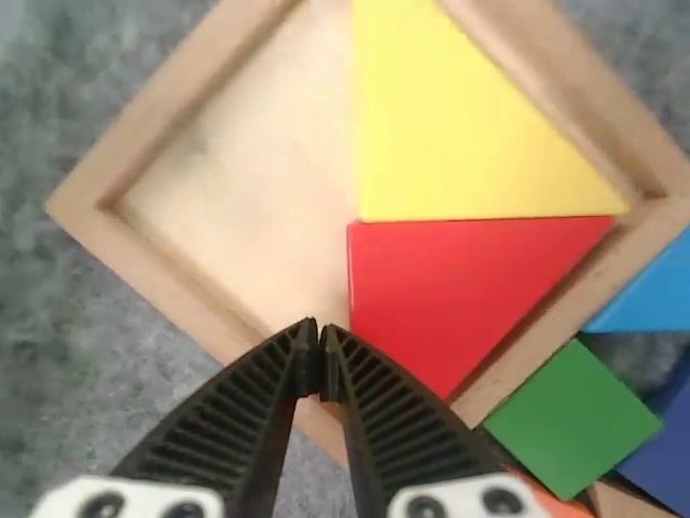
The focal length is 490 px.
1. teleop here, will the green square located at (566,416) fit between the pads at 20 mm open?
1) No 2) Yes
1
2. Give me the depth of the yellow triangle located at (454,118).
1) 87 mm 2) 124 mm
2
